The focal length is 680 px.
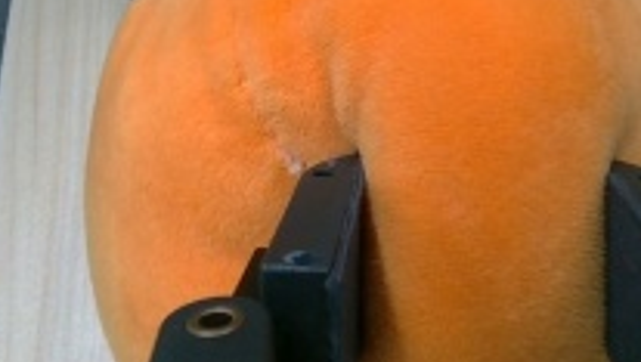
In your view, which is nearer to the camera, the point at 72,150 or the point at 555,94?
the point at 555,94

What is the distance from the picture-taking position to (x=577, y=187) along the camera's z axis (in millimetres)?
80

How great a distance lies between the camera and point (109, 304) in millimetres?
104

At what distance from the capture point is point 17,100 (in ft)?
0.762

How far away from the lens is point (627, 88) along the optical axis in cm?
8.8

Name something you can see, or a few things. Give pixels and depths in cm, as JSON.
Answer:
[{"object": "plush", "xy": [407, 174], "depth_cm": 8.1}]

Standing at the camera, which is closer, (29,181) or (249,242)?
(249,242)

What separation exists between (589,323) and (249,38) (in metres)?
0.057

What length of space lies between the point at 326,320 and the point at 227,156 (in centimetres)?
3.1

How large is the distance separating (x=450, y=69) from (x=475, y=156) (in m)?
0.011

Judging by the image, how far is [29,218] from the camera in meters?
0.204

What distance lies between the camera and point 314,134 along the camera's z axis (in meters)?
0.089

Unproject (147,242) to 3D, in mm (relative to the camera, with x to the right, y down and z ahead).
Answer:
(-23, 8, 96)

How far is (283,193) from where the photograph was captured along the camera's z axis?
0.090 metres

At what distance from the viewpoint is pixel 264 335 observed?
6.5cm

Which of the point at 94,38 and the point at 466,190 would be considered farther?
the point at 94,38

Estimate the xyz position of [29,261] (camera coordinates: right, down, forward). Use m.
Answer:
(-0.078, 0.022, 0.196)

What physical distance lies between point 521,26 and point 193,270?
0.054 meters
